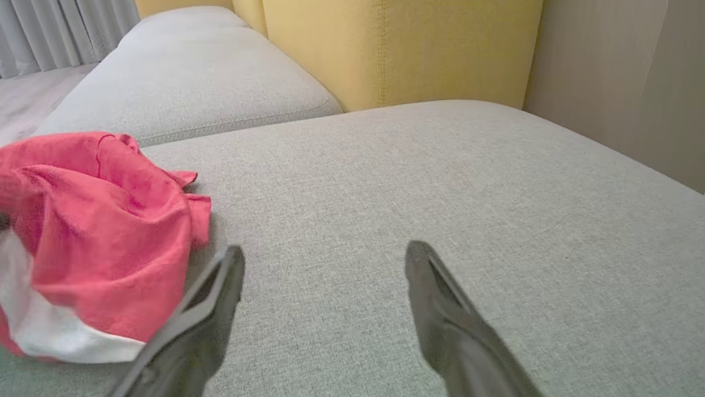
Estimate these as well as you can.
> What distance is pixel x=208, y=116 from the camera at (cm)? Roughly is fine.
65 centimetres
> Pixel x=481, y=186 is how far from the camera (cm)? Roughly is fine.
34 centimetres
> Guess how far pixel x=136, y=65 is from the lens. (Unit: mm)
919 millimetres
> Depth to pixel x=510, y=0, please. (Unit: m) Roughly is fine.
0.66 metres
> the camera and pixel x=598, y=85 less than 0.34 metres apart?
no
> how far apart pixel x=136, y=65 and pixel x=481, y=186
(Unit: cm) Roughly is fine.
90 centimetres
